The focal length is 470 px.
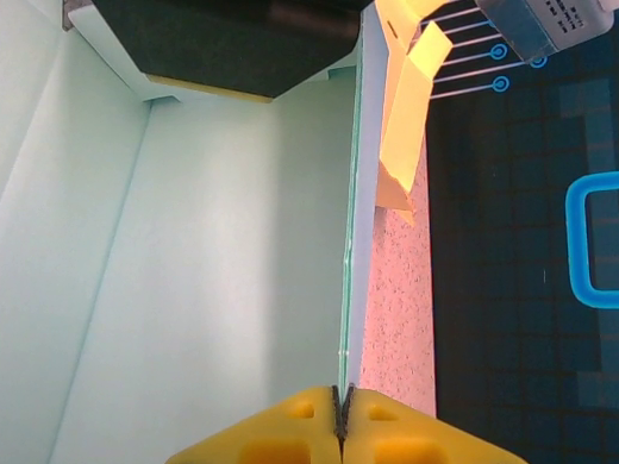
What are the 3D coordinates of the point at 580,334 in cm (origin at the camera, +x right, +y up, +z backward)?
(26.9, -10.2, -44.3)

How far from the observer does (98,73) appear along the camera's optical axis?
0.615ft

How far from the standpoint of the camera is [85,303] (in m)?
0.190

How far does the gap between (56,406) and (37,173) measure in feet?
0.293

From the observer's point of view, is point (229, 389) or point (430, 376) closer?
point (229, 389)

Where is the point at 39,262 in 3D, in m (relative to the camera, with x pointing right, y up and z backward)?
(-0.099, -0.011, -0.175)

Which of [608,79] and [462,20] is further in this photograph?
[462,20]

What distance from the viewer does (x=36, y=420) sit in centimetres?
17.7

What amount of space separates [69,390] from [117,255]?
56mm

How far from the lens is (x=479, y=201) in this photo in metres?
0.502

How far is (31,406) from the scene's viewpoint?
17.5 cm

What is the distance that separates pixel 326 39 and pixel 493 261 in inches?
17.47

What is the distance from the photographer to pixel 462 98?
520 millimetres

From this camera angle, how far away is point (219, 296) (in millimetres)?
175

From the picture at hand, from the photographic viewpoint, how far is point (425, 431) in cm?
7.0

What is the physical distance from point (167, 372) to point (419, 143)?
0.299 metres

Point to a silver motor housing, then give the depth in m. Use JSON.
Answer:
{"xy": [504, 2], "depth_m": 0.110}
